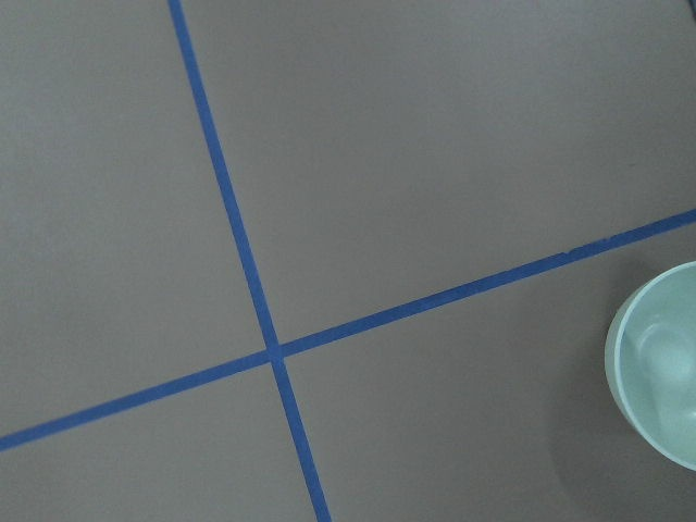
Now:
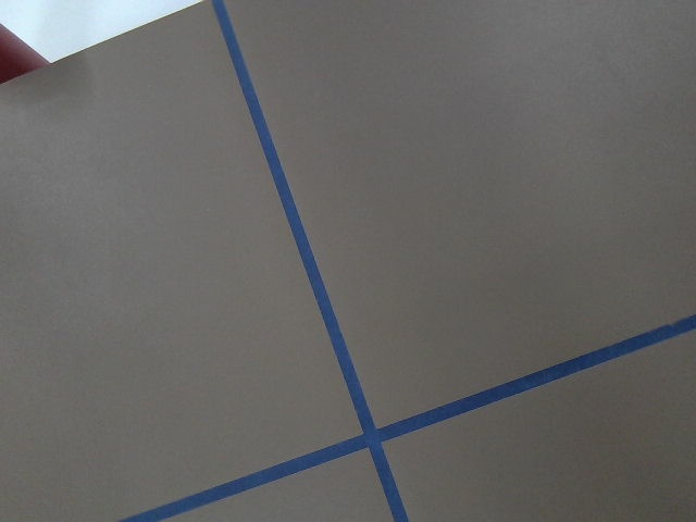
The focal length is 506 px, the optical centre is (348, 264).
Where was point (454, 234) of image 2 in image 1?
[366, 157]
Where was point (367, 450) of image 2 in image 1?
[268, 365]
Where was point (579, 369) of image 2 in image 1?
[477, 291]
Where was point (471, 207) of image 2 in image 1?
[385, 131]
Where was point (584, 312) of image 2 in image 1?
[486, 237]
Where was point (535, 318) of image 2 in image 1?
[439, 241]
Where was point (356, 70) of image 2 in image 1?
out of view
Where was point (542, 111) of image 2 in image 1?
[460, 40]
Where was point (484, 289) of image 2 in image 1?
[393, 212]
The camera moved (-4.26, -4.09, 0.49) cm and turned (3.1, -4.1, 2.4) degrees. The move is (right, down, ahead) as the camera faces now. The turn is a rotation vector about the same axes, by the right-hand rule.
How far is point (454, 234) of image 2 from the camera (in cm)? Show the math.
Match in image 1: (366, 157)
Lens distortion: small
Without the rotation = (366, 157) rotated by (-3.1, 4.1, -2.4) degrees = (398, 183)
Disparity in x = 398 - 454 = -56 px
Pixels from centre = 398 - 348 = 50 px
Depth = (focal length × move right - pixels from centre × move ahead) / disparity = (506 × (-4.26) - 50 × 0.49) / (-56) = (-2155.56 - 24.5) / (-56) = -2180.06 / (-56) = 38.9 cm
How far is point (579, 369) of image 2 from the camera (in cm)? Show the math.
Match in image 1: (477, 291)
Lens distortion: small
Without the rotation = (477, 291) rotated by (-3.1, 4.1, -2.4) degrees = (519, 313)
Disparity in x = 519 - 579 = -60 px
Pixels from centre = 519 - 348 = 171 px
Depth = (focal length × move right - pixels from centre × move ahead) / disparity = (506 × (-4.26) - 171 × 0.49) / (-60) = (-2155.56 - 83.79) / (-60) = -2239.35 / (-60) = 37.3 cm
